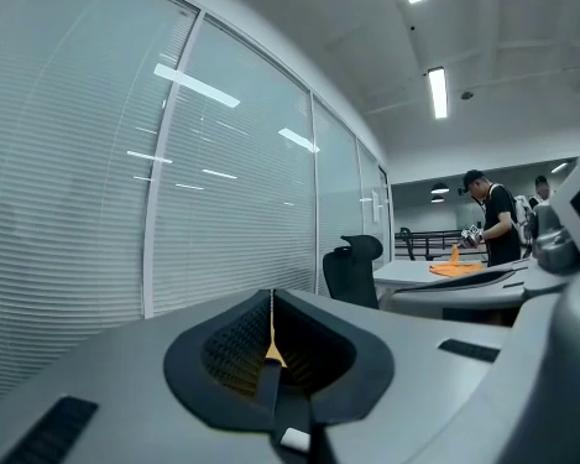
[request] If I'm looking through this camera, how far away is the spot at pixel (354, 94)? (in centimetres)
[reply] Roughly 248.1 cm.
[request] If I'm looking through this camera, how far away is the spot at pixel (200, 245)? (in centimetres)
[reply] Roughly 70.8 cm.
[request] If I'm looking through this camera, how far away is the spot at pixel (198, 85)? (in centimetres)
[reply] Roughly 63.4 cm.
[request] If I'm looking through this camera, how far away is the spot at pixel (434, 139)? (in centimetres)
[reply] Roughly 327.9 cm.
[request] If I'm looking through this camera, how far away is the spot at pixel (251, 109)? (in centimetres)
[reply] Roughly 89.1 cm.
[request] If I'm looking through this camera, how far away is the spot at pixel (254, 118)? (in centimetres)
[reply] Roughly 90.9 cm.
